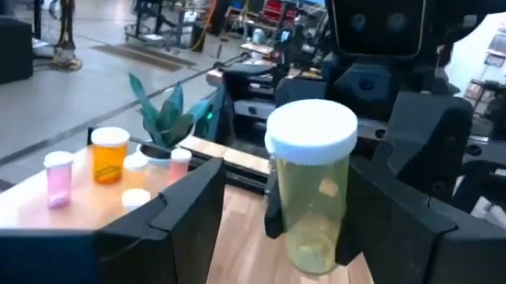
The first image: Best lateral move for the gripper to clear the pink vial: right.
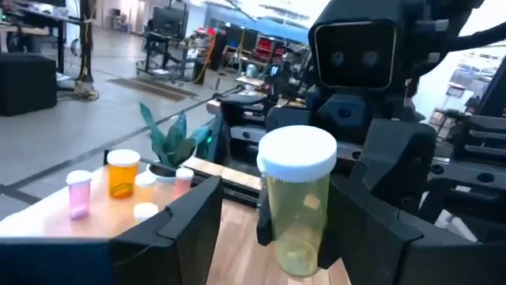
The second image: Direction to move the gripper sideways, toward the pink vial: left.
